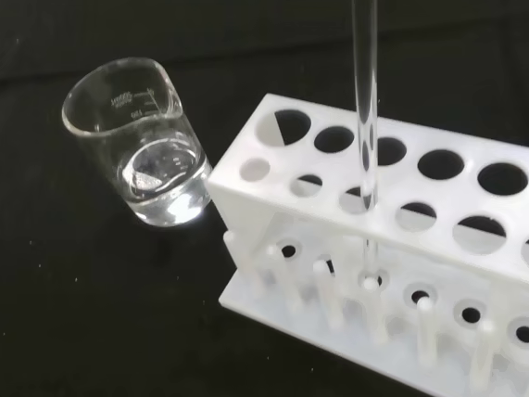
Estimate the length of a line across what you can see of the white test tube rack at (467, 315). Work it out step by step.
Physical size ≈ 13.2 cm
Edges: (379, 372), (430, 128)
Apparent size = √((430 − 379)² + (372 − 128)²) = 249 px
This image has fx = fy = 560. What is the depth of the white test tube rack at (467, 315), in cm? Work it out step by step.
Distance from the camera = focal length × physical size / apparent size = 560 × 13.2 / 249 = 29.7 cm
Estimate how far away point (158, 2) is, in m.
0.577
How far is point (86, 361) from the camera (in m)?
0.351
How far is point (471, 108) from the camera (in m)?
0.406
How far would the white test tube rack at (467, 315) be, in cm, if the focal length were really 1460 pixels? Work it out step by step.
Distance from the camera = focal length × physical size / apparent size = 1460 × 13.2 / 249 = 77.4 cm
